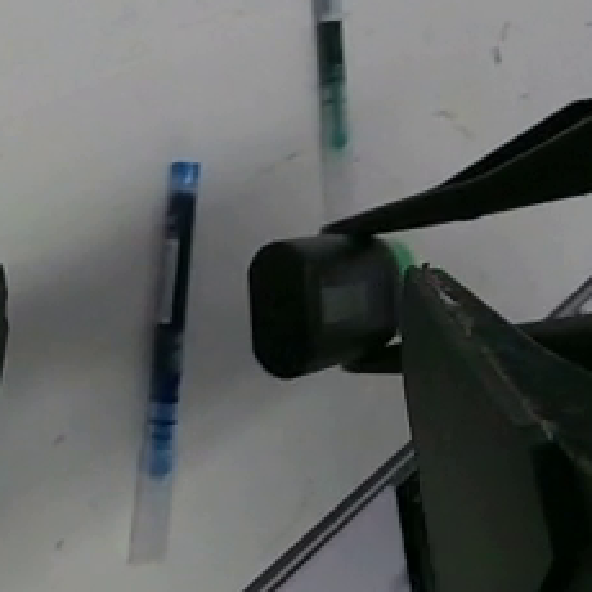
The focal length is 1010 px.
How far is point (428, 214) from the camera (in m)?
0.22
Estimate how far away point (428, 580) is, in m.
0.48
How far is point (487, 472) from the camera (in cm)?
9.5
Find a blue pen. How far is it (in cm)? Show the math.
Pixel: (148, 536)
Edges: (147, 561), (186, 164)
Apparent size = √((186 - 147)² + (561 - 164)²) = 399 px
Real size ≈ 14.2 cm
Depth = focal length × real size / apparent size = 1010 × 14.2 / 399 = 35.9 cm
